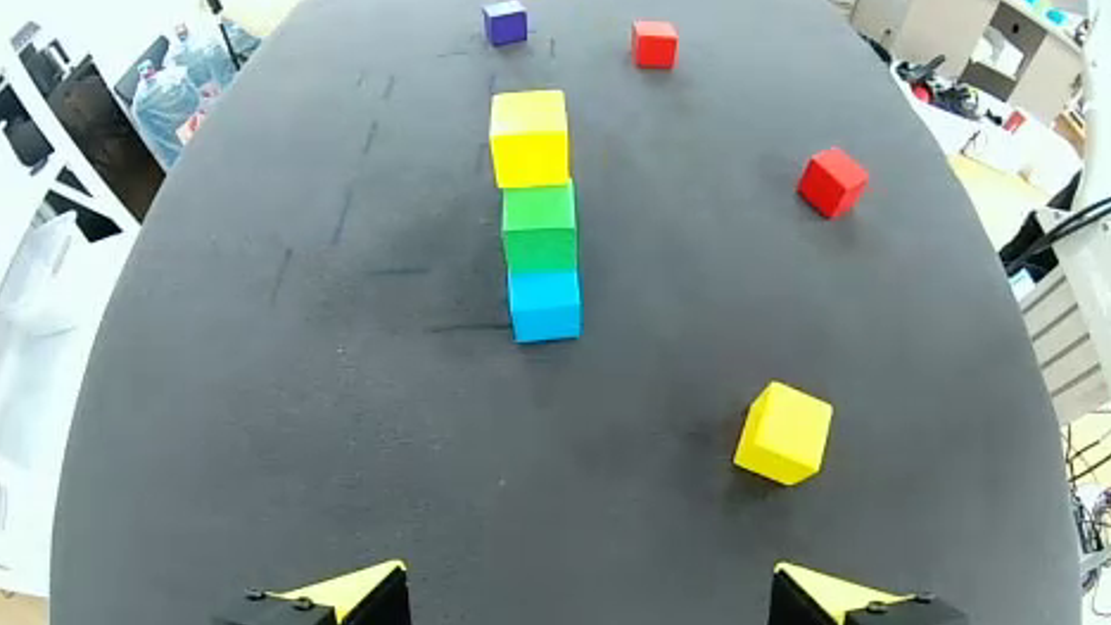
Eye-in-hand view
Does the blue cube near (542, 295) stretch wider than 2 inches? (yes/no)
No
What's the actual width across the green cube near (535, 212)? I need it in inches.
1.1 inches
